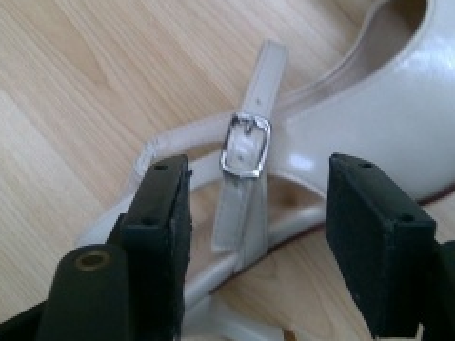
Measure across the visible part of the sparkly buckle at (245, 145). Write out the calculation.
True span: about 1.3 cm
Edge pixels: (226, 141), (266, 151)
Span in the image = sqrt((266 - 226)^2 + (151 - 141)^2) = 41 px
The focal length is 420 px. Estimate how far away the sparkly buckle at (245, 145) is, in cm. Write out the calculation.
Depth = focal length * true span / span in the image = 420 * 1.3 / 41 = 13.3 cm
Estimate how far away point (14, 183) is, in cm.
19.5
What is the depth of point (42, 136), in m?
0.196
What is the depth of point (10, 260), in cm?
19.2
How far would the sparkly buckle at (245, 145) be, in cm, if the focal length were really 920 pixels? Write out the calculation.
Depth = focal length * true span / span in the image = 920 * 1.3 / 41 = 29.2 cm
